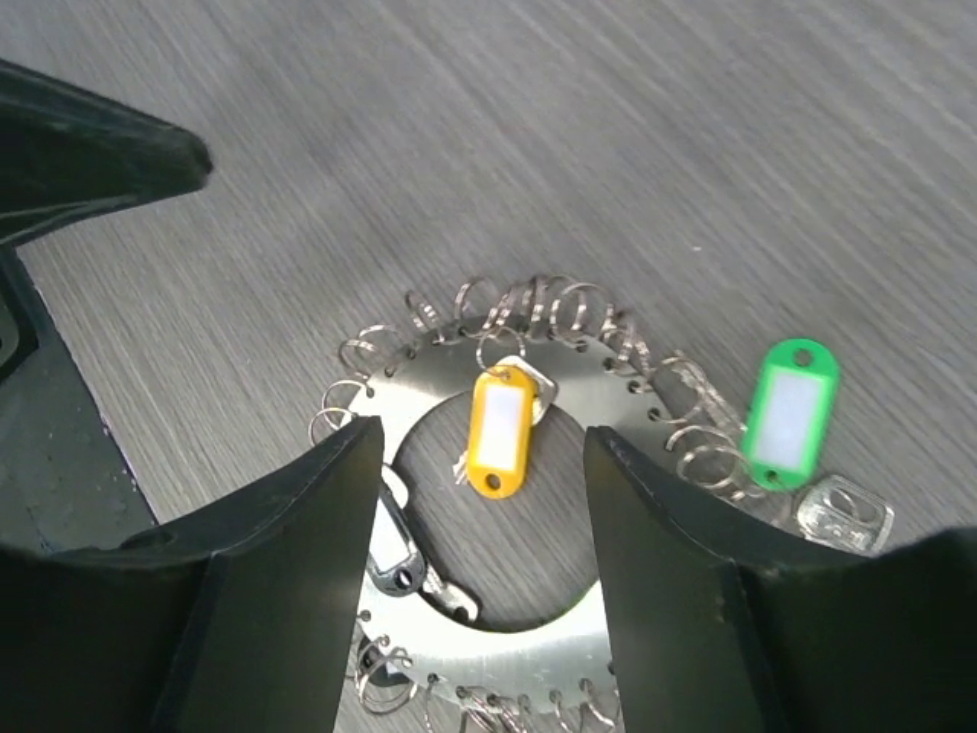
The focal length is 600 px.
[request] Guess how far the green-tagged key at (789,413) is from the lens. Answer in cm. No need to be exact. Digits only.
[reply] 18
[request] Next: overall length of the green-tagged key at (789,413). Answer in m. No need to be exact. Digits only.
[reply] 0.05
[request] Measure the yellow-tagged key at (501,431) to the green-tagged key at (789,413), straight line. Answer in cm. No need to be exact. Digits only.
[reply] 9
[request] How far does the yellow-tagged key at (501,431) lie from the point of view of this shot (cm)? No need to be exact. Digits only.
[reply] 21
